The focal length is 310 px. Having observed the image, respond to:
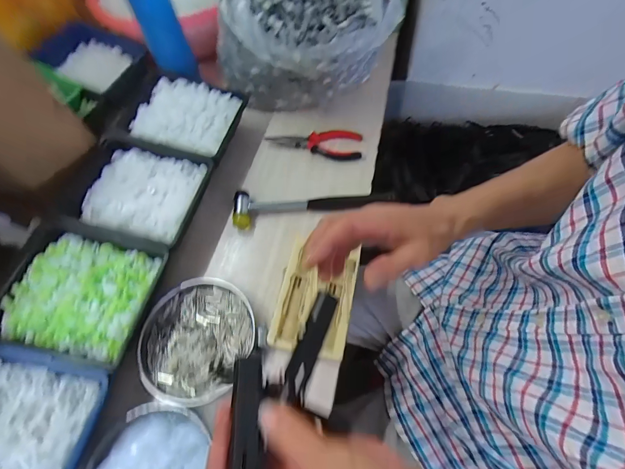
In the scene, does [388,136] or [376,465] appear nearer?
[376,465]

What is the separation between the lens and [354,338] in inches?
20.27

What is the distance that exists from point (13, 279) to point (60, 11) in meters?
0.60

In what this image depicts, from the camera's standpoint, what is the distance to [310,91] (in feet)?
1.63

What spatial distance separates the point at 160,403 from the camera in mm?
335

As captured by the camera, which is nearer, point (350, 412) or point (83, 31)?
point (350, 412)

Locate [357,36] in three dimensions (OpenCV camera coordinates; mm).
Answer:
(63, -277, 435)

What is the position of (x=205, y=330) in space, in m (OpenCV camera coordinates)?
(-0.132, 0.118, 0.384)

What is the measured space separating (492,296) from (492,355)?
0.288ft

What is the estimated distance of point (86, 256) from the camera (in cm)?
38.6

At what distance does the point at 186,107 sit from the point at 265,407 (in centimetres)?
46.0

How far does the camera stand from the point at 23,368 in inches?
12.82

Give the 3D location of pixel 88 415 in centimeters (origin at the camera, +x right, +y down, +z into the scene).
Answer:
(-22.6, 18.3, 31.5)

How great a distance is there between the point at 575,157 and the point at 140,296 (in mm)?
496

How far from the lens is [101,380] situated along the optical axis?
325mm

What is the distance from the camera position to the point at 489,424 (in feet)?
1.14

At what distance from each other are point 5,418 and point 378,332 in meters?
0.45

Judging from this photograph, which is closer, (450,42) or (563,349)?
(563,349)

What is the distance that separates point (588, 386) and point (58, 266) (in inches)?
20.90

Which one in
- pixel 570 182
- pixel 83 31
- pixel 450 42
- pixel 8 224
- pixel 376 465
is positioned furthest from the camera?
pixel 83 31

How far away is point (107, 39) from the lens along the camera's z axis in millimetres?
687

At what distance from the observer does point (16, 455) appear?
29.2cm

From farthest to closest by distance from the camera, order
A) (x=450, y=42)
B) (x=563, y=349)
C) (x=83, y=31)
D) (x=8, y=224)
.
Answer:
(x=83, y=31)
(x=450, y=42)
(x=8, y=224)
(x=563, y=349)
